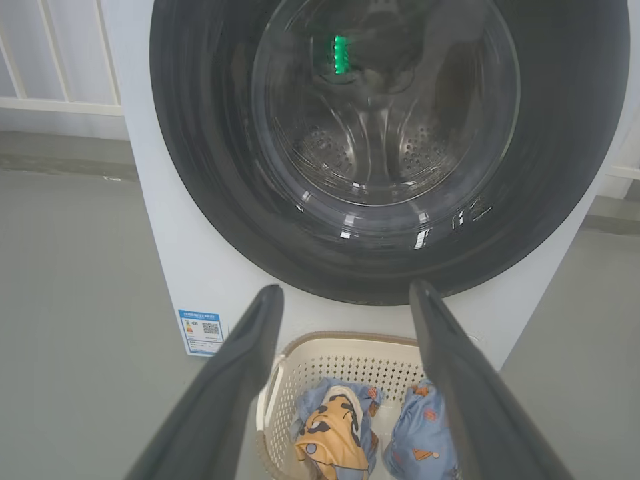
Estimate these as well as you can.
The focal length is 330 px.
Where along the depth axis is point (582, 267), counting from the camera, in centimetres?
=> Close to 99.3 centimetres.
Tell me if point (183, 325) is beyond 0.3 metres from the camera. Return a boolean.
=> True
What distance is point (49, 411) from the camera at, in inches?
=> Maybe 21.5 inches.
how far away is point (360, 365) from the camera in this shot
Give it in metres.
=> Depth: 0.548 metres.
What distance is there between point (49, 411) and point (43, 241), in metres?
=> Around 0.591 metres, point to point.
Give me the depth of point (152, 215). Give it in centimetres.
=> Estimated at 47.5 centimetres.
